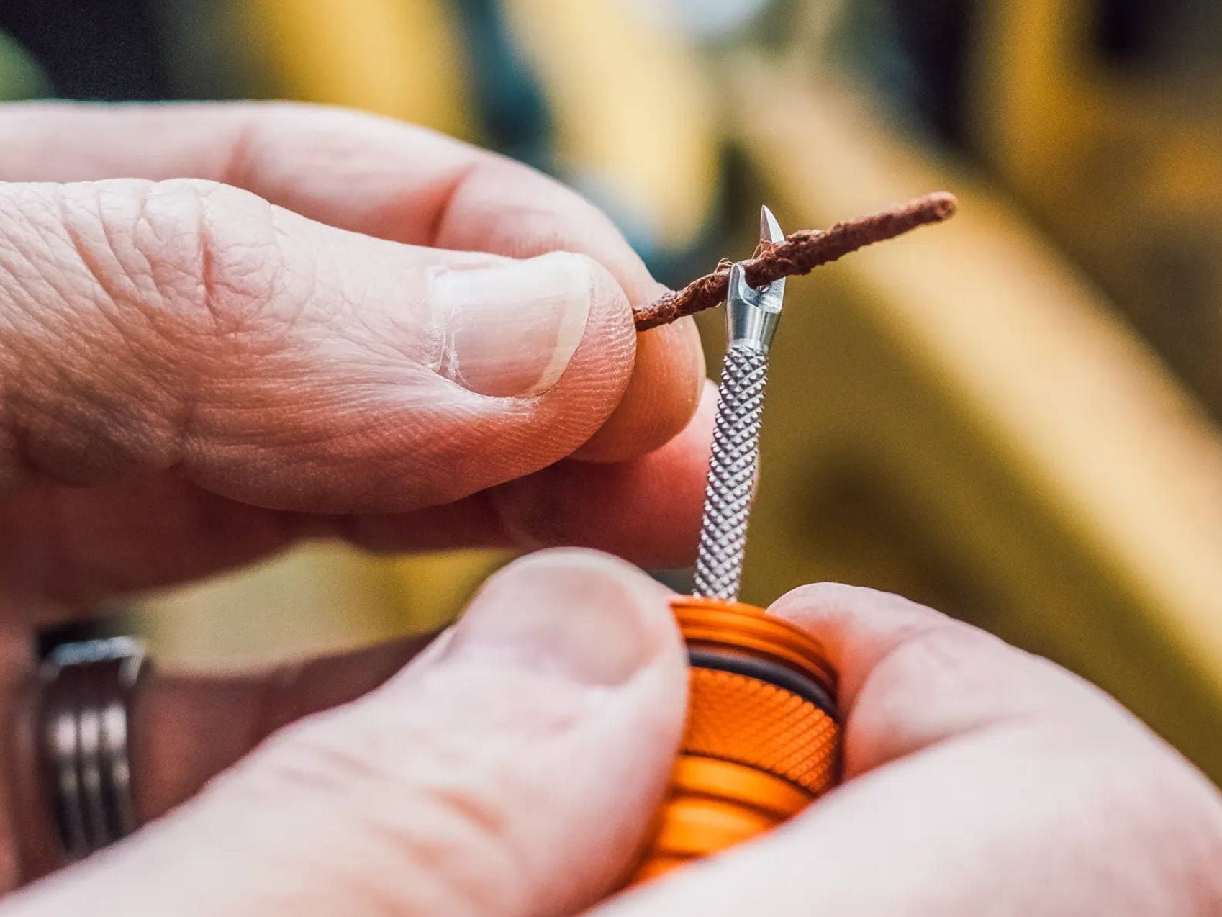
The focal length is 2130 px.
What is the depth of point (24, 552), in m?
0.270
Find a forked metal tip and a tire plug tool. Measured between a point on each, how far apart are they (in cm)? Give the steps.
Forked metal tip: at (751, 299), depth ≈ 20.2 cm
Tire plug tool: at (743, 645), depth ≈ 18.5 cm
Offset across the image ≈ 3.3 cm
Depth offset = 20.2 − 18.5 = 1.7 cm
Distance = √(offset across the image² + depth offset²) = √(3.3² + 1.7²) = 3.7 cm
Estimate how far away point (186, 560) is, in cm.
28.1
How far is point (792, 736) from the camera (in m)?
0.184
